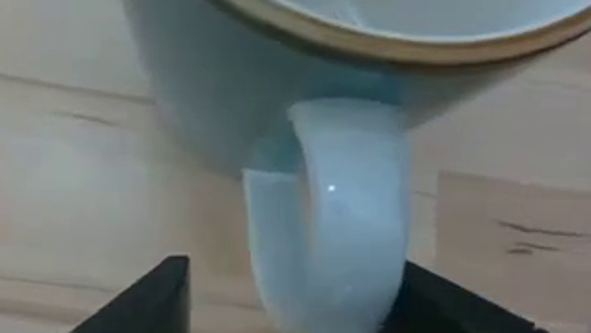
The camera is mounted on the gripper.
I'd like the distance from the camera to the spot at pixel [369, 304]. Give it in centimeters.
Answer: 9.0
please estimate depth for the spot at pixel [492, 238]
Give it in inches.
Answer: 8.0
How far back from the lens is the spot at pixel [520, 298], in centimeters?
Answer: 20.0
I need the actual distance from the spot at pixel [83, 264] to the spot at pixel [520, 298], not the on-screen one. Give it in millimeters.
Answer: 137
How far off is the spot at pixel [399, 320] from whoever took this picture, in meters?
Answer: 0.094
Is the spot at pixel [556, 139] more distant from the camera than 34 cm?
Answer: No
